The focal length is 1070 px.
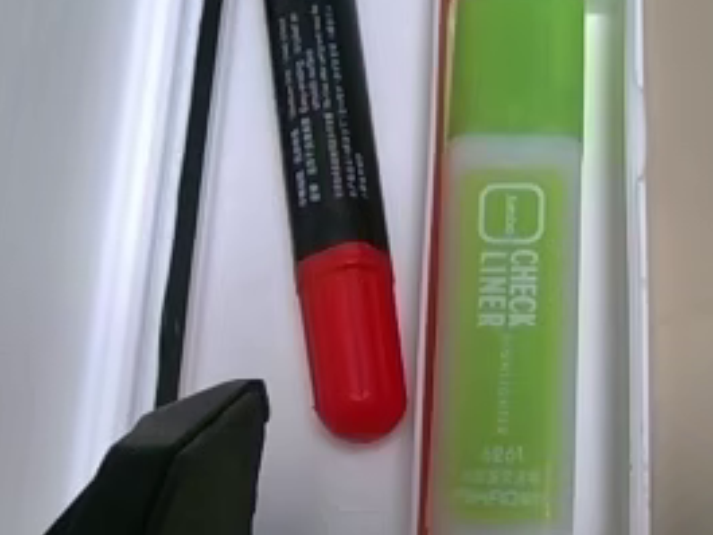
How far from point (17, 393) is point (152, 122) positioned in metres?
0.061

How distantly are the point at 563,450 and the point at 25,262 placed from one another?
0.094 m

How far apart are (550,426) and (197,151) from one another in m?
0.089

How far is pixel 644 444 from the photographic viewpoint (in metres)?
0.181

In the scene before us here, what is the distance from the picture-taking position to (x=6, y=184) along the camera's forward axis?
182 mm

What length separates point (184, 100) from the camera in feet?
0.712

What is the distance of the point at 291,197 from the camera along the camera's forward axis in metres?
0.202

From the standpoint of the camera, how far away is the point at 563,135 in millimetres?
197

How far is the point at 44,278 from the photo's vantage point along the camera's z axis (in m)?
0.186

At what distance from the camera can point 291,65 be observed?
0.209 metres

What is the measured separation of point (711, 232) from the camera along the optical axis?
196 millimetres

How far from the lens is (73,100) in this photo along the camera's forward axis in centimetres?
19.9

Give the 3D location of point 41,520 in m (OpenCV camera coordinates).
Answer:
(-0.051, 0.041, 0.178)

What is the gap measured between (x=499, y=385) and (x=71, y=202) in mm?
81

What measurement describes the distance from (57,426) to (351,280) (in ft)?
0.181

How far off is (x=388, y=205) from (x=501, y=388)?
0.046m

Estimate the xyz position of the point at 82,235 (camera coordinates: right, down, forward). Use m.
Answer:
(-0.048, -0.005, 0.196)

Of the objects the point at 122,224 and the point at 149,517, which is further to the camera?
the point at 122,224

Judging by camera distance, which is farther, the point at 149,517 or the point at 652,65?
the point at 652,65

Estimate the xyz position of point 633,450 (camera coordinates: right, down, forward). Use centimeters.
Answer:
(4.8, 3.2, 18.1)
